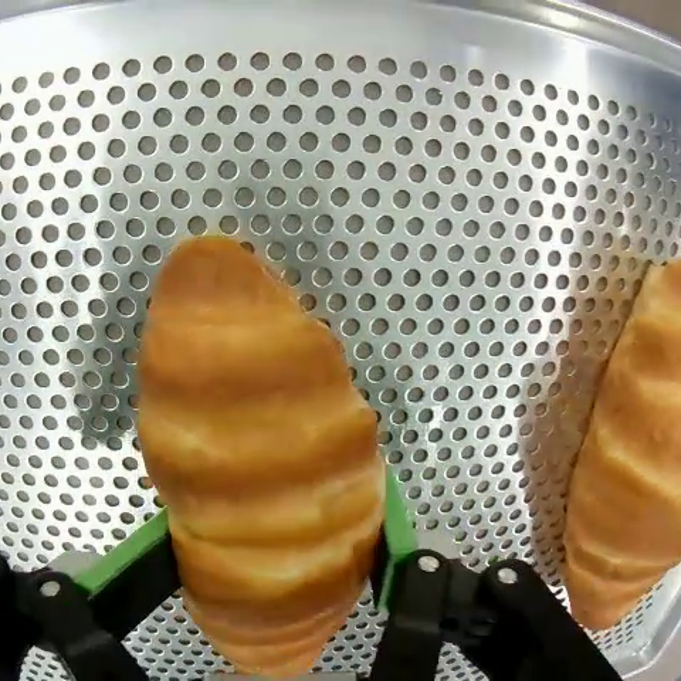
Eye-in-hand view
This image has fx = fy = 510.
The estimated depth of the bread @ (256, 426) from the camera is 9.9 cm.
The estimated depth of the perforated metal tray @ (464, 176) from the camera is 12.6 cm.
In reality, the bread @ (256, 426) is 5.0 cm wide.
